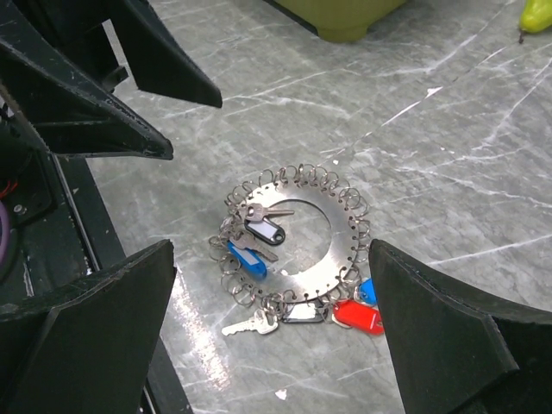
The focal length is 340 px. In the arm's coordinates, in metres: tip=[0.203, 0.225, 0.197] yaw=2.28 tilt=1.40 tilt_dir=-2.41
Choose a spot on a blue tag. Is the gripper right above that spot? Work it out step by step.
Blue tag: at (368, 299)
Going straight down, the gripper lands at: (307, 327)
Gap right in the picture ≈ 0.058 m
Gap up in the picture ≈ 0.023 m
Picture right, in the arm's axes = (cos(yaw), sin(yaw)) = (cos(2.28), sin(2.28)) = (-0.651, 0.759)
Picture up, in the arm's axes = (-sin(yaw), cos(yaw)) = (-0.759, -0.651)
Move = gap right * picture right + gap up * picture up = 0.058 * (-0.651, 0.759) + 0.023 * (-0.759, -0.651) = (-0.055, 0.029) m
Target = tip + move = (0.203, 0.225) + (-0.055, 0.029) = (0.148, 0.254) m
Length of the move = sqrt((-0.055)^2 + 0.029^2) = 0.062 m
Lined up (within 0.02 m)? 0.062 >= 0.02, so no
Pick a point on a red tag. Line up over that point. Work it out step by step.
Red tag: at (365, 318)
Going straight down, the gripper lands at: (307, 327)
Gap right in the picture ≈ 0.052 m
Gap up in the picture ≈ 0.005 m
Picture right, in the arm's axes = (cos(yaw), sin(yaw)) = (cos(2.28), sin(2.28)) = (-0.651, 0.759)
Picture up, in the arm's axes = (-sin(yaw), cos(yaw)) = (-0.759, -0.651)
Move = gap right * picture right + gap up * picture up = 0.052 * (-0.651, 0.759) + 0.005 * (-0.759, -0.651) = (-0.038, 0.036) m
Target = tip + move = (0.203, 0.225) + (-0.038, 0.036) = (0.165, 0.261) m
Length of the move = sqrt((-0.038)^2 + 0.036^2) = 0.052 m
Lined up before moving (within 0.02 m)? 0.052 >= 0.02, so no
